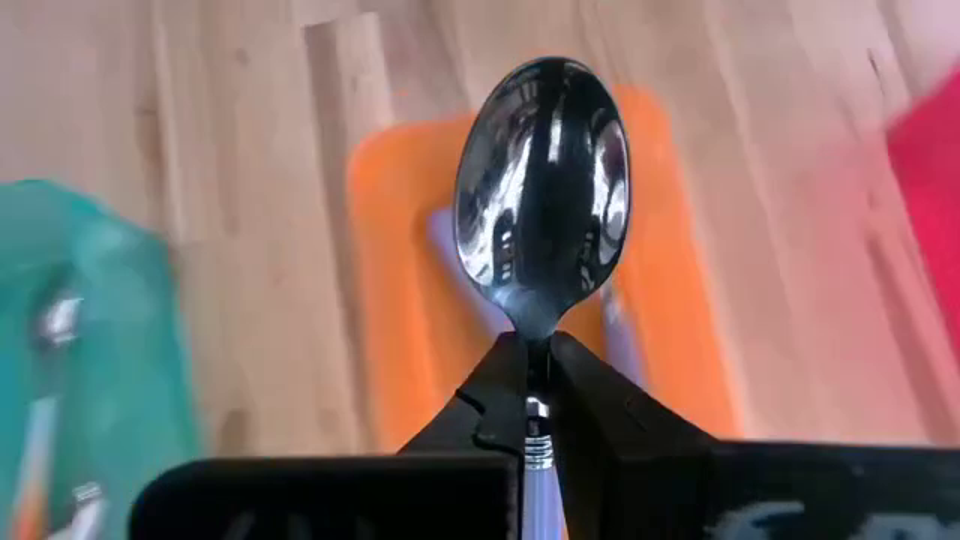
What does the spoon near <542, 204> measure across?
1.4 in
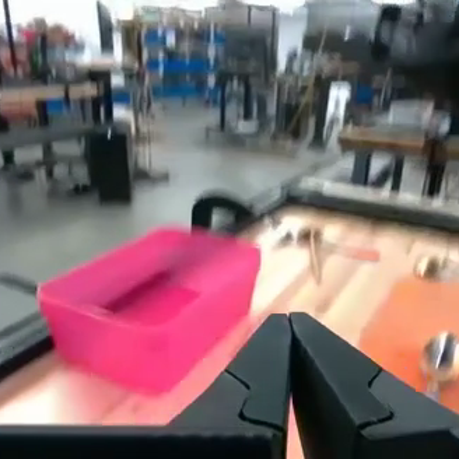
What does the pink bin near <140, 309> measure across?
7.5 in
